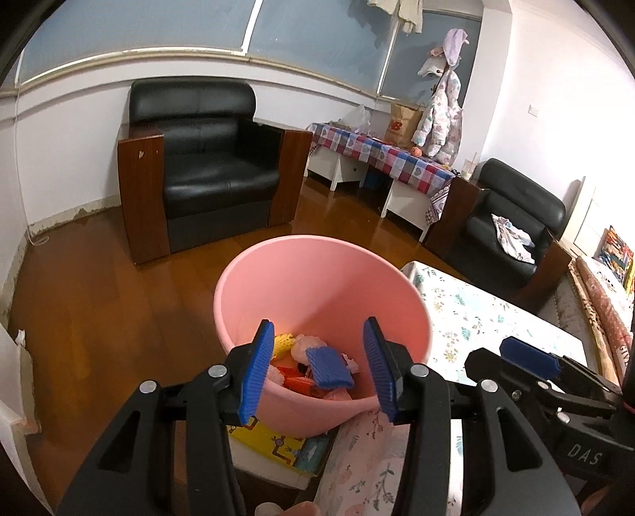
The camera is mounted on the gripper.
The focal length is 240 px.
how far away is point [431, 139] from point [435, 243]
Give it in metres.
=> 0.82
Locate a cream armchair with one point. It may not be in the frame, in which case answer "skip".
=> skip
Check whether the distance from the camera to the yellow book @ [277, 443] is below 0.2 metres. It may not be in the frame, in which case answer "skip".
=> No.
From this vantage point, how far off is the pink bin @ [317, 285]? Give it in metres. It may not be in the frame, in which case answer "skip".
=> 0.36
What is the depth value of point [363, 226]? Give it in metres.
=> 1.62
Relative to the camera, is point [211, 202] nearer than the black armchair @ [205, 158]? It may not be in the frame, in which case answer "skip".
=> Yes.
